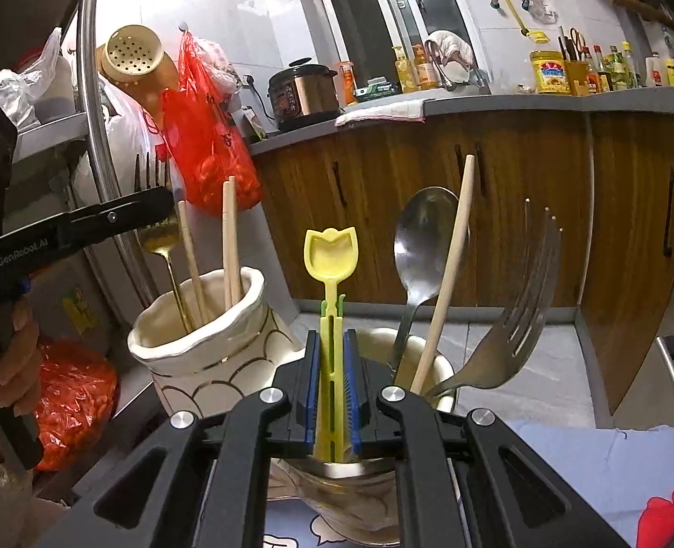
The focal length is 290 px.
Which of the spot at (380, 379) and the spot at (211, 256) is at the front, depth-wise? The spot at (380, 379) is closer to the camera.
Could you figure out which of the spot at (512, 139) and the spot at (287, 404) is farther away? The spot at (512, 139), by depth.
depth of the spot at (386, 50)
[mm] About 1170 millimeters from the camera.
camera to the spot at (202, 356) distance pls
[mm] 106 millimeters from the camera.
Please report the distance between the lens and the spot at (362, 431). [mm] Close to 68 millimeters.
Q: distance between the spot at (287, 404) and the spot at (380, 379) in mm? Approximately 32 millimeters.
